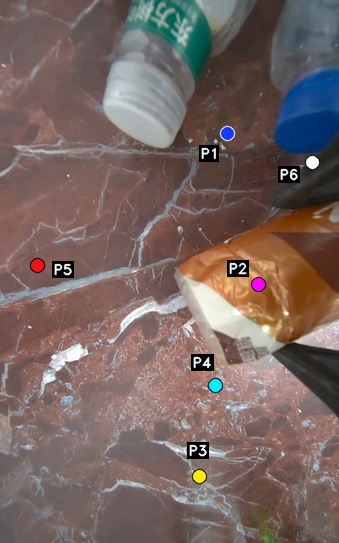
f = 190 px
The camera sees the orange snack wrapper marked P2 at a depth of 69 millimetres.
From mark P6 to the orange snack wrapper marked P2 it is 46 millimetres.
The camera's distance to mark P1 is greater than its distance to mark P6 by 58 millimetres.
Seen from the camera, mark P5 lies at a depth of 144 millimetres.
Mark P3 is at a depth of 150 millimetres.
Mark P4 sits 142 millimetres from the camera.
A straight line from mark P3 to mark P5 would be 202 millimetres long.
